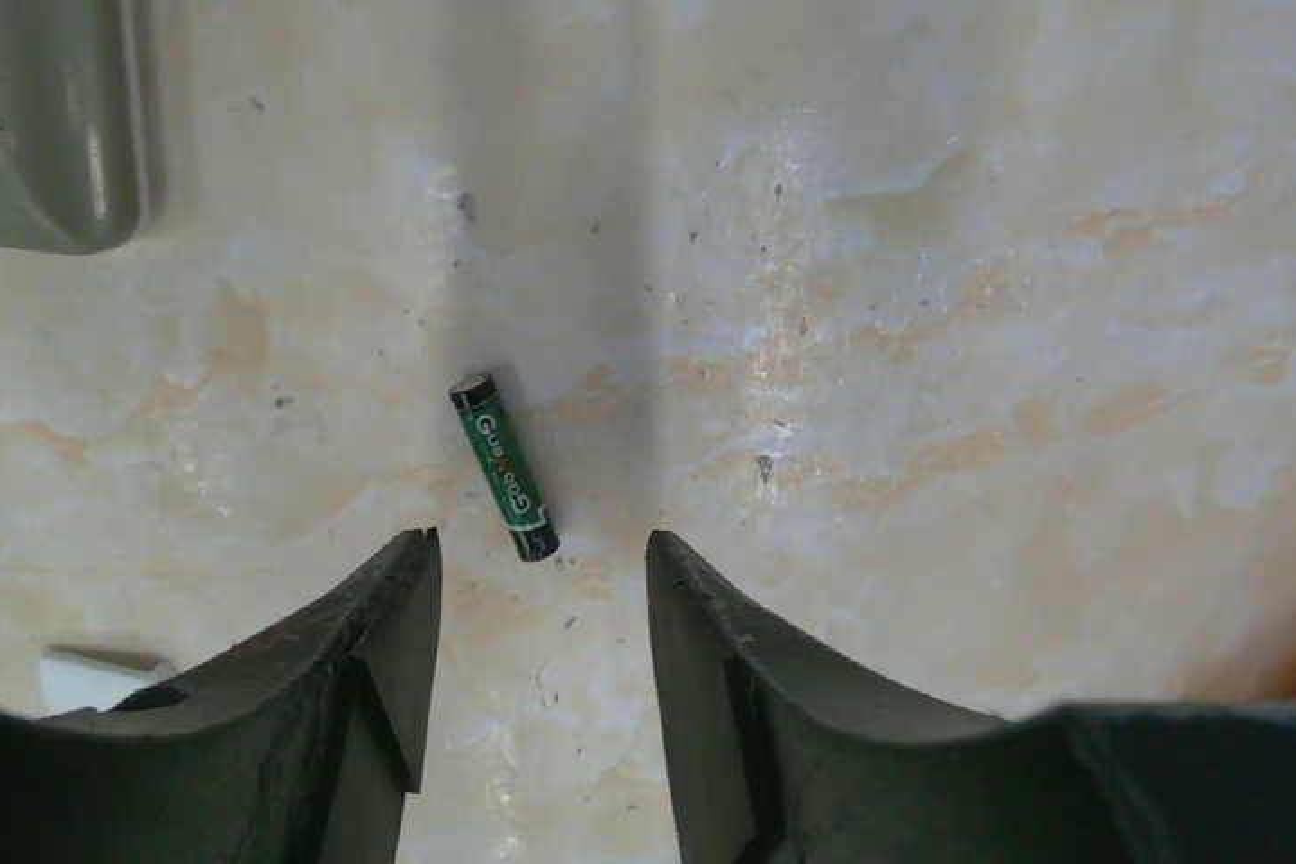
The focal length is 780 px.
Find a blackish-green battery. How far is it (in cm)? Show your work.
Pixel: (476, 396)
Endpoints: (466, 377), (545, 556)
Apparent size = sqrt((545 - 466)^2 + (556 - 377)^2) = 196 px
True size: about 4.4 cm
Depth = focal length * true size / apparent size = 780 * 4.4 / 196 = 17.5 cm
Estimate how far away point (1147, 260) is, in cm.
15.3
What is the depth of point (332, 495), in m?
0.181
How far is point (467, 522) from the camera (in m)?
0.183
